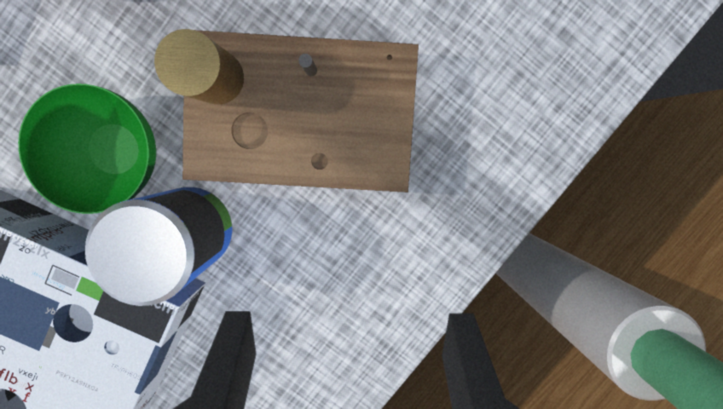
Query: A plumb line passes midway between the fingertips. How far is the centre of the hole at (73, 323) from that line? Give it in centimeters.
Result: 23 cm.
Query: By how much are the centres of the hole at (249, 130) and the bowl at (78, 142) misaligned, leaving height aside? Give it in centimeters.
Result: 13 cm.
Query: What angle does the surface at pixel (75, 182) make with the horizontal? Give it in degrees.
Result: 49°.
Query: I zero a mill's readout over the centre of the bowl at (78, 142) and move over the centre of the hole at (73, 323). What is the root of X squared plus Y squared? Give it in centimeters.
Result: 13 cm.
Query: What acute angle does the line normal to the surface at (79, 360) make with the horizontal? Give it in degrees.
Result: 90°.
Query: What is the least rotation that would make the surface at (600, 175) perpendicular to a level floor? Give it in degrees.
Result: 0°.
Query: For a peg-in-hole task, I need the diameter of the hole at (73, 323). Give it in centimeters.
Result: 3 cm.
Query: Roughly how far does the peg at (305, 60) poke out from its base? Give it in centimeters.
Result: 4 cm.
